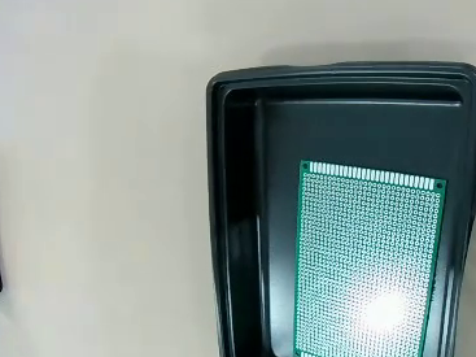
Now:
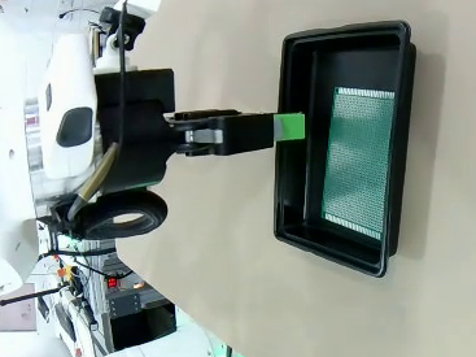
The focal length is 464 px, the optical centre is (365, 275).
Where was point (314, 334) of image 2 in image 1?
out of view
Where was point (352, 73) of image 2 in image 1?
[334, 139]
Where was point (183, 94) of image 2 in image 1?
[33, 160]
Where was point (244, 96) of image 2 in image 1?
[129, 167]
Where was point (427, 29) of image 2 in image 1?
out of view
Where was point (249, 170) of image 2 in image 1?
[153, 279]
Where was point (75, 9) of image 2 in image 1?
out of view
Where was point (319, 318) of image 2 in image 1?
out of view
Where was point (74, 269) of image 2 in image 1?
out of view
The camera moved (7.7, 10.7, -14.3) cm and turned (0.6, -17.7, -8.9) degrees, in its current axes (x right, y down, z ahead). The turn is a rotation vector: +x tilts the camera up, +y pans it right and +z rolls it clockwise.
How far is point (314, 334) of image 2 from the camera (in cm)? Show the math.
Match in image 1: out of view, so can't triangulate
Depth ≈ 47.0 cm
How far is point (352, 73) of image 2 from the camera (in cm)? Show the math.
Match in image 1: (334, 139)
Lens distortion: too large to triangulate
Depth ≈ 36.8 cm
